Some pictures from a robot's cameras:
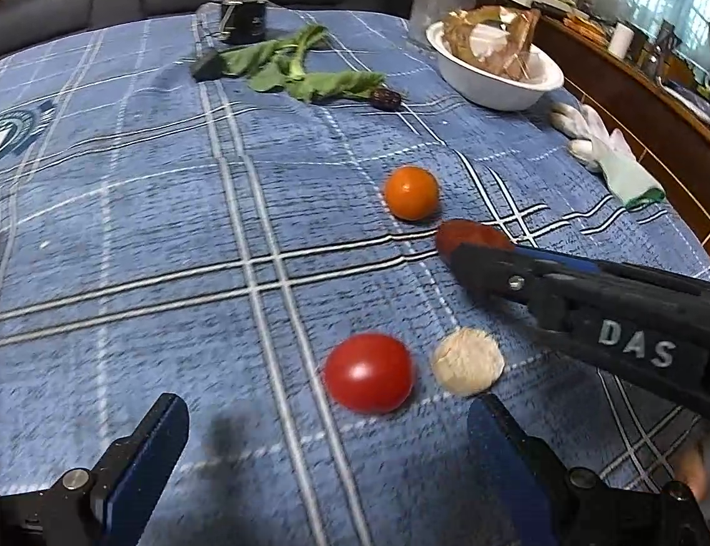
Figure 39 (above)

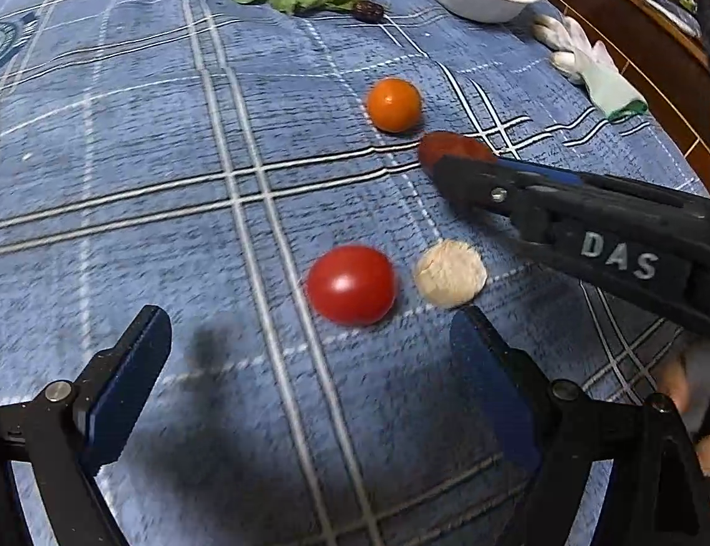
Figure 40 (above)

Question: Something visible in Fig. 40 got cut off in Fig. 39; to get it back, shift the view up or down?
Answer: down

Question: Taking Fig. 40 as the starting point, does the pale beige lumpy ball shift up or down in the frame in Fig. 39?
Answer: down

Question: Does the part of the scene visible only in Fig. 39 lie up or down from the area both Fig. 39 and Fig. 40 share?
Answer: up

